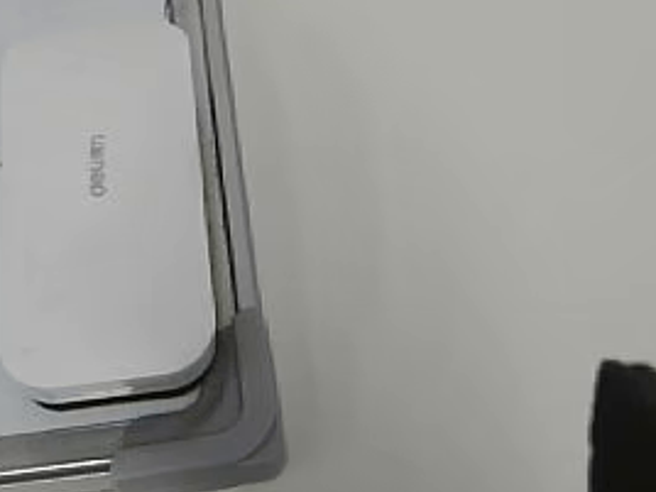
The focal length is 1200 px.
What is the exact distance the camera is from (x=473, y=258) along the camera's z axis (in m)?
0.383

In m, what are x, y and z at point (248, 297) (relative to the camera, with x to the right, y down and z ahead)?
(-0.024, 0.015, 0.362)

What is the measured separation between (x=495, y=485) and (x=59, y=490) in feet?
0.399

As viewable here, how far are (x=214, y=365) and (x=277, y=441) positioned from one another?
0.094 feet

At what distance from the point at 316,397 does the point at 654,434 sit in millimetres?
257

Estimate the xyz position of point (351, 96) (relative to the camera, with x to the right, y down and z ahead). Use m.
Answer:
(0.008, -0.052, 0.417)

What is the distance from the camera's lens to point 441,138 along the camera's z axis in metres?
0.408

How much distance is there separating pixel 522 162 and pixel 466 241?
3.7cm

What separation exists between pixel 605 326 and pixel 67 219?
16.5 cm

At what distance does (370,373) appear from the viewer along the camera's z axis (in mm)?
360

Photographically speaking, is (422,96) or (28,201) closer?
(28,201)

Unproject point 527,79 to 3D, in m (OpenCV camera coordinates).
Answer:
(0.070, -0.058, 0.422)

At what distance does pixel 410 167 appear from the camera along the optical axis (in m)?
0.401

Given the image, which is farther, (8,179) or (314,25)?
(314,25)

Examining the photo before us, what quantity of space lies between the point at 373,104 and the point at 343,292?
7.6 centimetres

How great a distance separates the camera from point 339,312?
37.1 centimetres

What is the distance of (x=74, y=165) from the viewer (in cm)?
35.0

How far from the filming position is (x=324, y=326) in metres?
0.368

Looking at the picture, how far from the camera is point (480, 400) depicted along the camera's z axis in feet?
1.169

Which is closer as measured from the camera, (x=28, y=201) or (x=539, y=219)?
(x=28, y=201)

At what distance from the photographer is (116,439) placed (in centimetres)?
33.6
